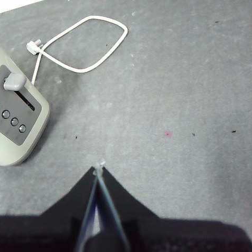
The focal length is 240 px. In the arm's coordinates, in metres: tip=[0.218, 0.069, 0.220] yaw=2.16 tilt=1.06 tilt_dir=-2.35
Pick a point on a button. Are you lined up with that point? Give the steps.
Button: at (5, 114)
Spot straight below the gripper: (158, 244)
Error right in the picture ≈ -0.186 m
Error up in the picture ≈ 0.169 m
Picture right, in the arm's axes = (cos(yaw), sin(yaw)) = (cos(2.16), sin(2.16)) = (-0.556, 0.831)
Picture up, in the arm's axes = (-sin(yaw), cos(yaw)) = (-0.831, -0.556)
Move = error right × picture right + error up × picture up = -0.186 × (-0.556, 0.831) + 0.169 × (-0.831, -0.556) = (-0.037, -0.249) m
New position = tip + move = (0.218, 0.069) + (-0.037, -0.249) = (0.181, -0.180) m
Length of the move = √((-0.037)² + (-0.249)²) = 0.252 m
Lined up (within 0.02 m)? 0.252 ≥ 0.02, so no
